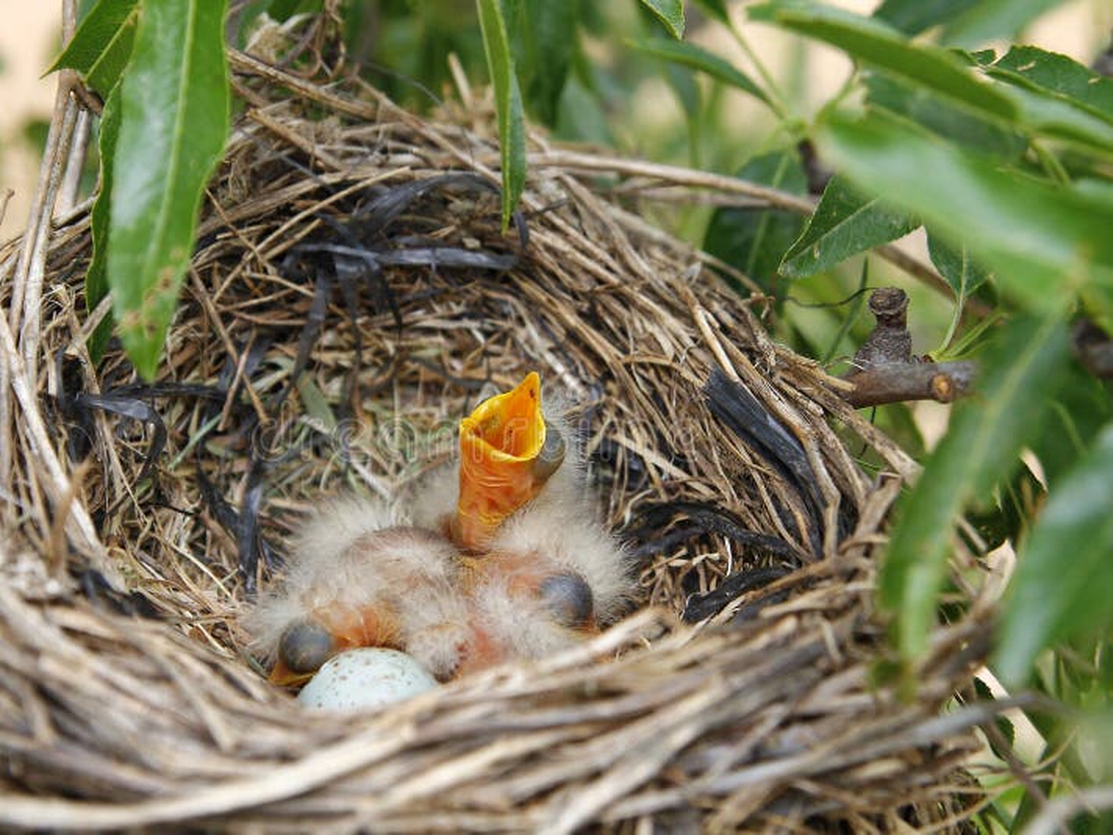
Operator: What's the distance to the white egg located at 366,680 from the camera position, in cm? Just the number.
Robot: 28.4
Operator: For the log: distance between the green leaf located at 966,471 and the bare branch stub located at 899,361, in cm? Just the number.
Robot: 7.4
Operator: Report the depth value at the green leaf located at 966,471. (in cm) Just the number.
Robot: 22.9
